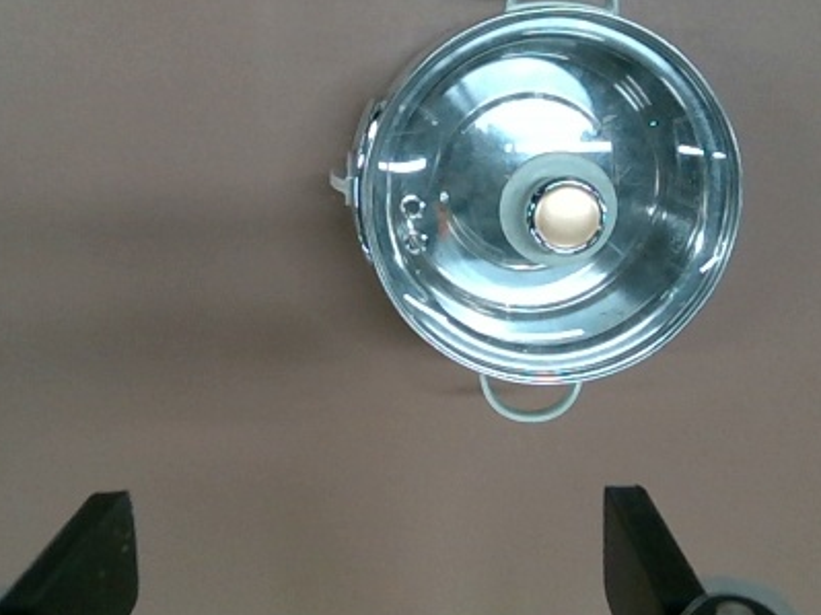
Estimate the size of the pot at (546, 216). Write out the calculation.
Actual span ≈ 24.5 cm
Opposite edges: (408, 320), (691, 69)
Span in pixels = √((691 − 408)² + (320 − 69)²) = 378 px
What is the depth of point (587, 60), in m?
0.551
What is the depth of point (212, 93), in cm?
61.9
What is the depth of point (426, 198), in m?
0.578
